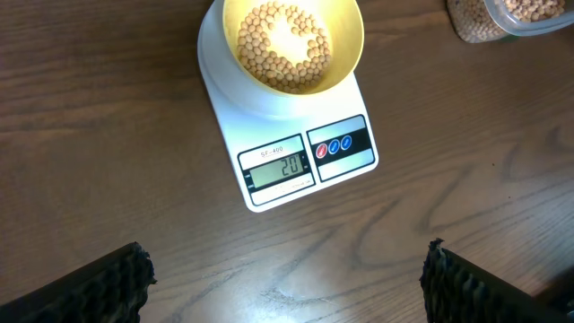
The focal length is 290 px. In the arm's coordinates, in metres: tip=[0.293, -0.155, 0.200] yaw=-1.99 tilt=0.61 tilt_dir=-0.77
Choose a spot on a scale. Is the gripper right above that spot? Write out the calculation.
Scale: pixel (300, 140)
Going straight down, the gripper lands at: (239, 217)
Gap right in the picture ≈ 0.056 m
Gap up in the picture ≈ 0.078 m
Picture right, in the arm's axes = (cos(yaw), sin(yaw)) = (cos(-1.99), sin(-1.99)) = (-0.407, -0.913)
Picture up, in the arm's axes = (-sin(yaw), cos(yaw)) = (0.913, -0.407)
Move = gap right × picture right + gap up × picture up = 0.056 × (-0.407, -0.913) + 0.078 × (0.913, -0.407) = (0.048, -0.083) m
Goal = tip + move = (0.293, -0.155) + (0.048, -0.083) = (0.341, -0.238) m
Length of the move = √(0.048² + (-0.083)²) = 0.096 m
Lined up (within 0.02 m)? 0.096 ≥ 0.02, so no
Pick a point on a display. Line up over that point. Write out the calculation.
Display: pixel (283, 167)
Going straight down, the gripper lands at: (239, 217)
Gap right in the picture ≈ 0.040 m
Gap up in the picture ≈ 0.050 m
Picture right, in the arm's axes = (cos(yaw), sin(yaw)) = (cos(-1.99), sin(-1.99)) = (-0.407, -0.913)
Picture up, in the arm's axes = (-sin(yaw), cos(yaw)) = (0.913, -0.407)
Move = gap right × picture right + gap up × picture up = 0.040 × (-0.407, -0.913) + 0.050 × (0.913, -0.407) = (0.029, -0.057) m
Goal = tip + move = (0.293, -0.155) + (0.029, -0.057) = (0.322, -0.212) m
Length of the move = √(0.029² + (-0.057)²) = 0.064 m
Lined up before moving (within 0.02 m)? 0.064 ≥ 0.02, so no
